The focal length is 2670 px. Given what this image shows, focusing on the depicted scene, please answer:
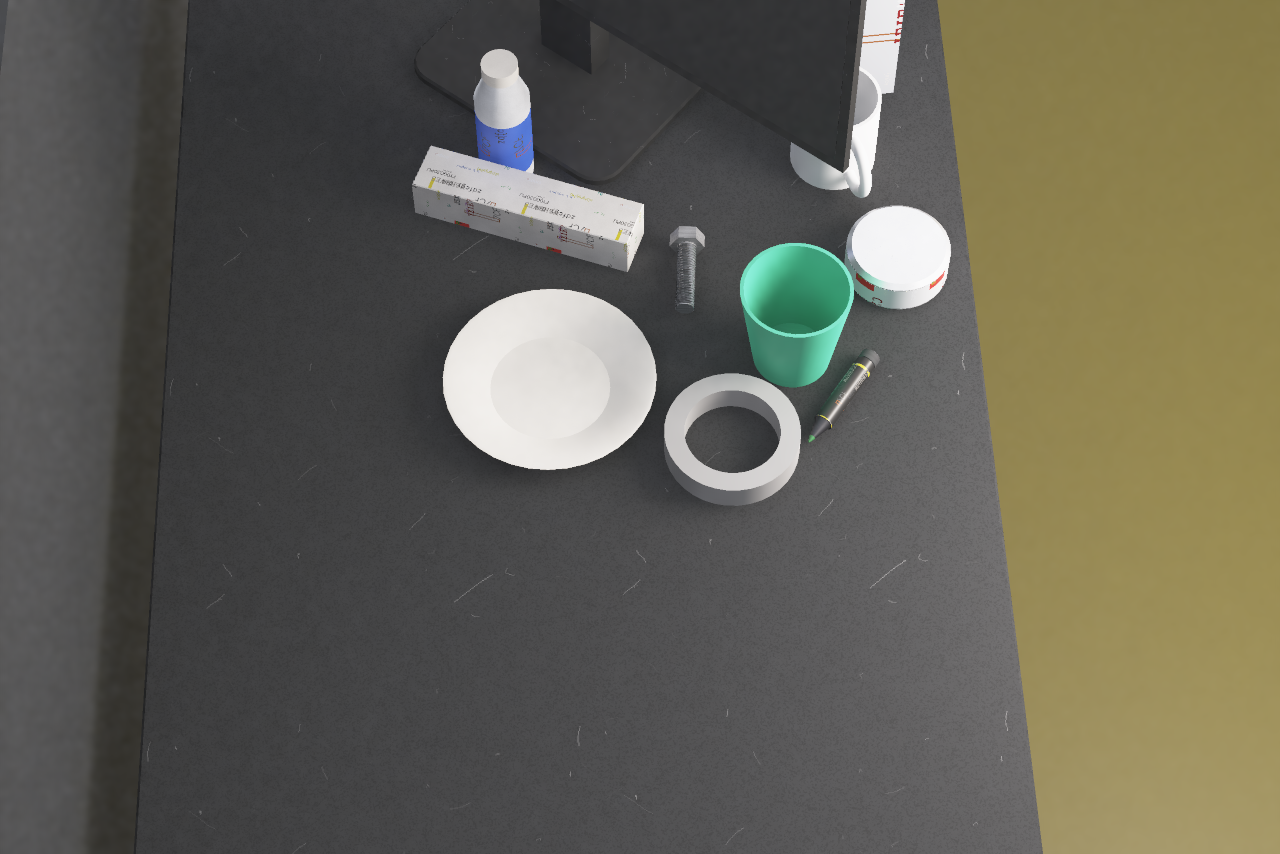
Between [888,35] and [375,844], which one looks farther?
[888,35]

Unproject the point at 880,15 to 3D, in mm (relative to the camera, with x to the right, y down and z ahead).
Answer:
(199, -340, 2209)

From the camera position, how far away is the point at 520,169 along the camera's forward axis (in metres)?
2.231

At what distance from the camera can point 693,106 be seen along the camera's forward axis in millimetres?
2293

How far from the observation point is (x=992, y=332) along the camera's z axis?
10.027 ft

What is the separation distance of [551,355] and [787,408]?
0.199 metres

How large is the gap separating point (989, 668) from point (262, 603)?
55.5 centimetres

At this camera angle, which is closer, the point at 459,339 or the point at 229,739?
the point at 229,739

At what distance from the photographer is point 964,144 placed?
319.5cm

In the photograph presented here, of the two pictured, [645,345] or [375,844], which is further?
[645,345]

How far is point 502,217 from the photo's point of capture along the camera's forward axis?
2197mm

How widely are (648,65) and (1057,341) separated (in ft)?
2.975

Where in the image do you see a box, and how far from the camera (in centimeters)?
(528, 208), 218.7 centimeters

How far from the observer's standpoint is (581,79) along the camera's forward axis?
229.6 cm

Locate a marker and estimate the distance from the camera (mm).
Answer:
[844, 392], 2124 mm

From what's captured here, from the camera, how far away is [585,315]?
7.105ft

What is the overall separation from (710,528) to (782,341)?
0.511 feet

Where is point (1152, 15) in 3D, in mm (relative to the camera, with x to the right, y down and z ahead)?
(633, -508, 3298)

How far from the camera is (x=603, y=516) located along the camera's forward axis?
2.084 meters
